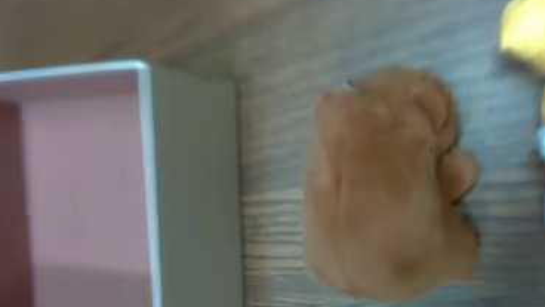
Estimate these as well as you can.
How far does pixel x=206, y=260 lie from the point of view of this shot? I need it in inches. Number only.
10.6
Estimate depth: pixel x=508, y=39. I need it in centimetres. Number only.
21.6
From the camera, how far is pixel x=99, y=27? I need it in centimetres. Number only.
35.7
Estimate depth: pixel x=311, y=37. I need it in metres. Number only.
0.293
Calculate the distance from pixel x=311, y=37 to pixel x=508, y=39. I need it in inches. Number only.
4.5
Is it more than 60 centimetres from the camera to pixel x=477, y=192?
no
